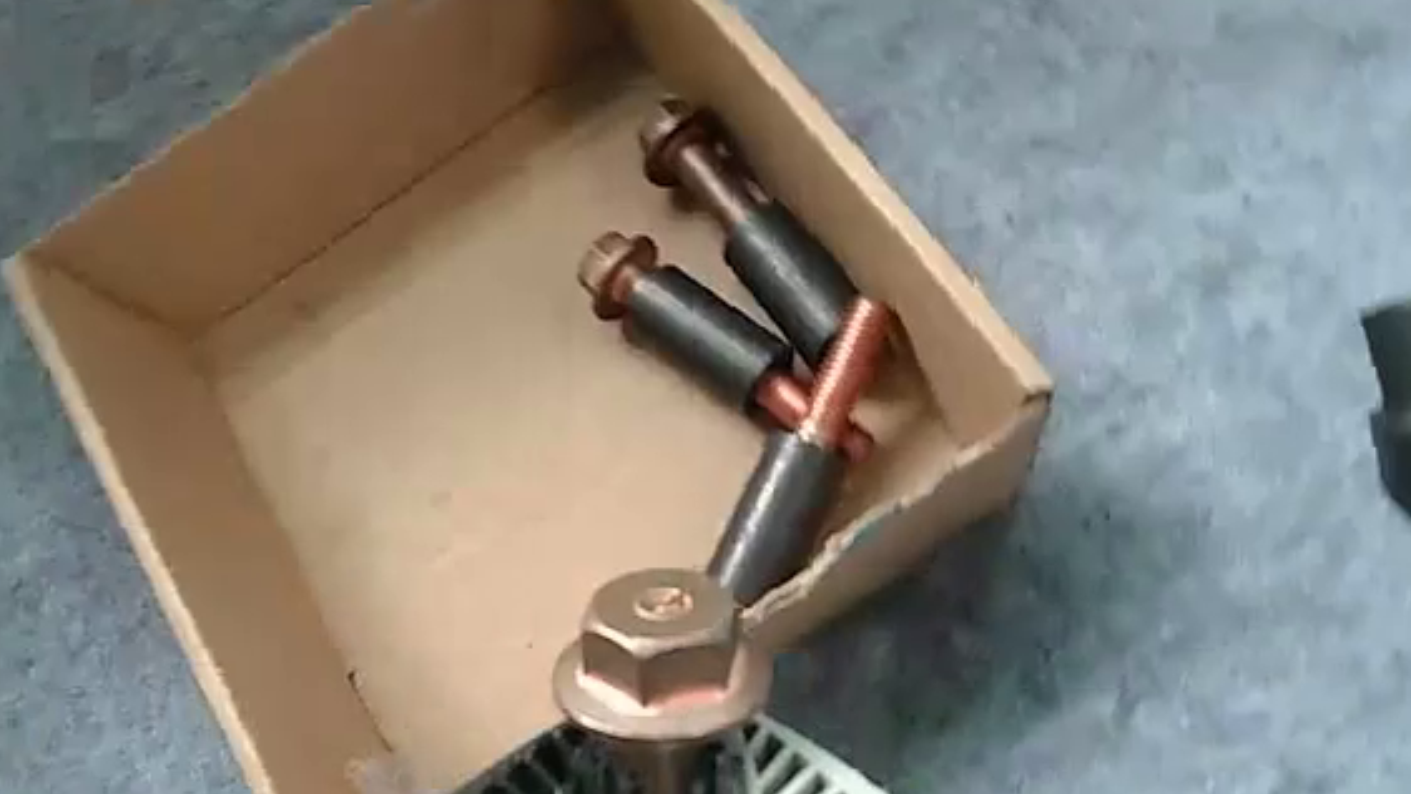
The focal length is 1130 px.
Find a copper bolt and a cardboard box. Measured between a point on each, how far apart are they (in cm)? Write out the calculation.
Copper bolt: pixel (852, 360), depth ≈ 22.4 cm
Cardboard box: pixel (377, 448), depth ≈ 26.8 cm
Offset across the image ≈ 10.7 cm
Depth offset = 26.8 - 22.4 = 4.4 cm
Total distance = √(offset across the image² + depth offset²) = √(10.7² + 4.4²) = 11.6 cm
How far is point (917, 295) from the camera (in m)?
0.207
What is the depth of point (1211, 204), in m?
0.240
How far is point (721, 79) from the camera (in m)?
0.232
